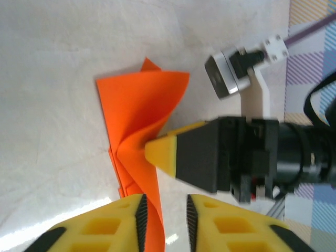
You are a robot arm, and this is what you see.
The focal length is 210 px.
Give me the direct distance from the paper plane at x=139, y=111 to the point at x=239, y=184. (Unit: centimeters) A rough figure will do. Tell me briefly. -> The distance of the paper plane at x=139, y=111 from the point at x=239, y=184 is about 10 centimeters.
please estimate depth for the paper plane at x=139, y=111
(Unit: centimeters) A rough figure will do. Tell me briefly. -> Measured from the camera, the paper plane at x=139, y=111 is 19 centimeters away.
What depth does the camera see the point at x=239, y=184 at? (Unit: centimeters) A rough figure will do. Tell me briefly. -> Seen from the camera, the point at x=239, y=184 lies at a depth of 16 centimeters.
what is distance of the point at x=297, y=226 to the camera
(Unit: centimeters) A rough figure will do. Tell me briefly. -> The point at x=297, y=226 lies at roughly 66 centimeters from the camera.
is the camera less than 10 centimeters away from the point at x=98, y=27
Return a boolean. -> False
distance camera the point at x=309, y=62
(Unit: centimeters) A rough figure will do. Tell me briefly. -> Looking through the camera, the point at x=309, y=62 is about 60 centimeters away.
